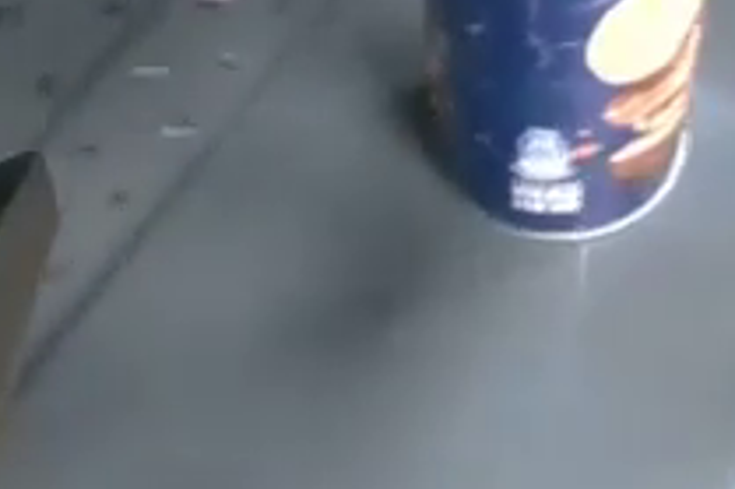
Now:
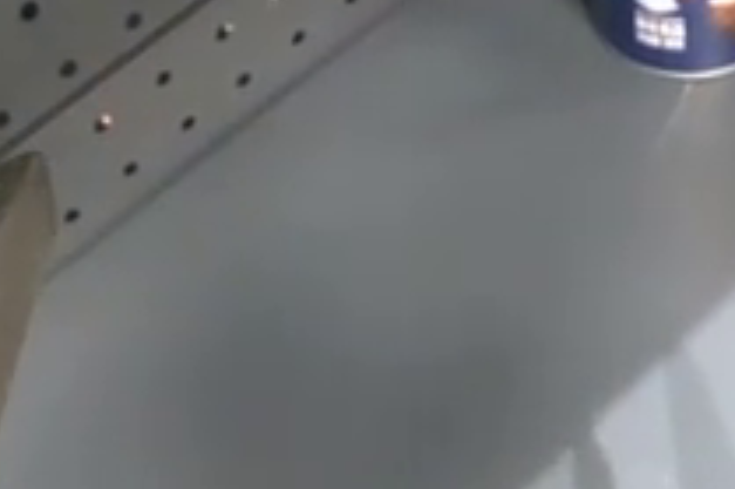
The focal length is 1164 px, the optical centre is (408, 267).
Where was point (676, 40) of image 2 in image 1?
[568, 204]
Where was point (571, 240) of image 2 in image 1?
out of view
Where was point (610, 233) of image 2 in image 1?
[539, 482]
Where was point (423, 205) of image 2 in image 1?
[284, 486]
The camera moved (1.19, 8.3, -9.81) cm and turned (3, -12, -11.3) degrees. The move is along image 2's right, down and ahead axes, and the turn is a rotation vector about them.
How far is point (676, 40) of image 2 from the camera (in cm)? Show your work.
Same point in image 1: (568, 204)
Lens distortion: small
Corrected for the turn = (568, 204) rotated by (-3, 12, 11.3) degrees = (830, 322)
Parallax in y = 322 - 40 = 282 px
Pixels from centre = 322 - 267 = 55 px
Depth = (focal length * move down - pixels from centre * move ahead) / parallax = (1164 * 8.3 - 55 * (-9.81)) / 282 = (9661.2 - (-539.55)) / 282 = 10200.75 / 282 = 36.2 cm
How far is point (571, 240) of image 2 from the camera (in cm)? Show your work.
Same point in image 1: out of view, so can't triangulate
Estimated depth: about 35.0 cm
